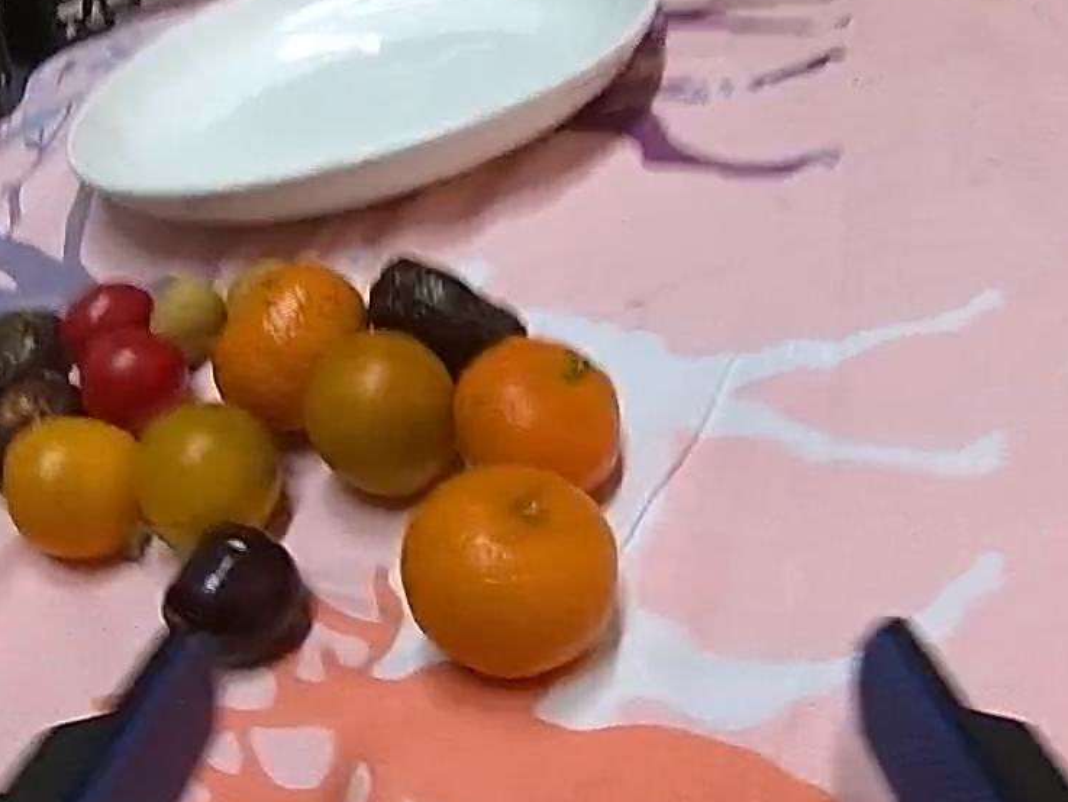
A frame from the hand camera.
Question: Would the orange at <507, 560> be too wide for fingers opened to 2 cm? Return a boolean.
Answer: true

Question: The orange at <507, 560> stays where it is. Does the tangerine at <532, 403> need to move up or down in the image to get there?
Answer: down

